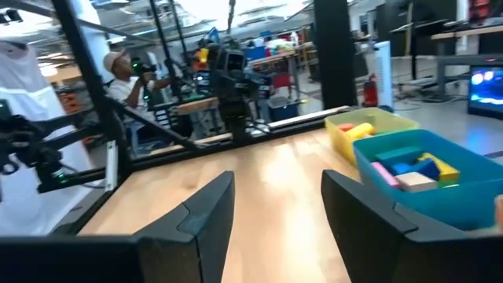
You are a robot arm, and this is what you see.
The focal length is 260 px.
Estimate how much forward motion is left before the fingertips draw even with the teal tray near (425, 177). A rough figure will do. approx. 19 centimeters
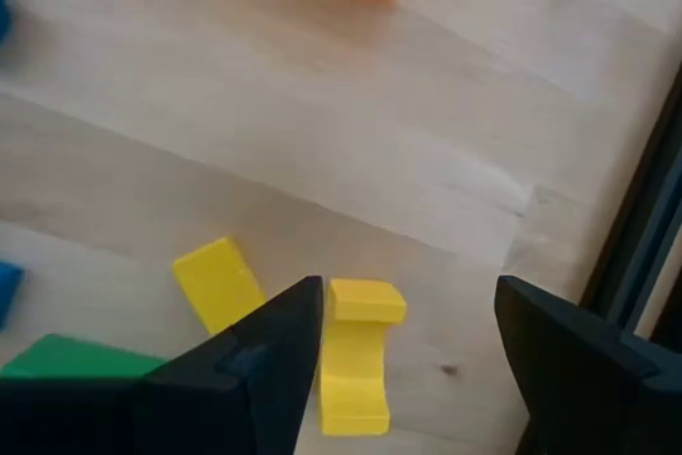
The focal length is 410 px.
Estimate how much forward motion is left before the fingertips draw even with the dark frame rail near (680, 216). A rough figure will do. approx. 10 centimeters
